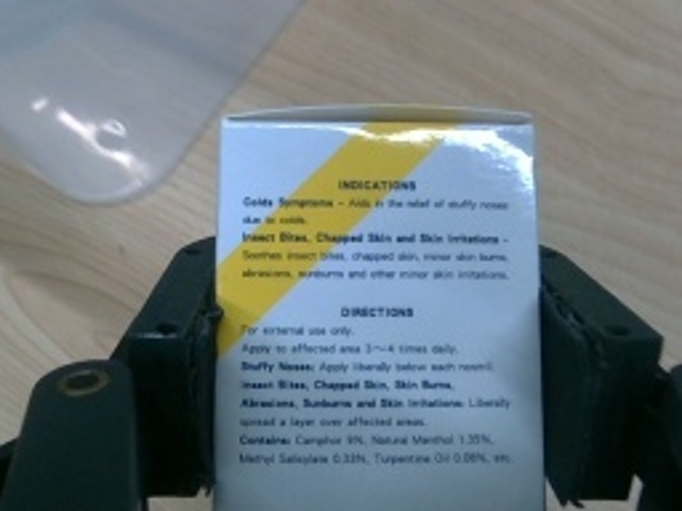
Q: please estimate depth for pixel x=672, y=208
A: 20.6 centimetres.
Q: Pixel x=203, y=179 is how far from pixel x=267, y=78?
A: 4.8 centimetres.
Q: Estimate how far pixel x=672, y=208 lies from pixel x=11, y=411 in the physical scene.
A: 23.0 centimetres.
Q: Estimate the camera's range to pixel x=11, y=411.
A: 17.8 centimetres.
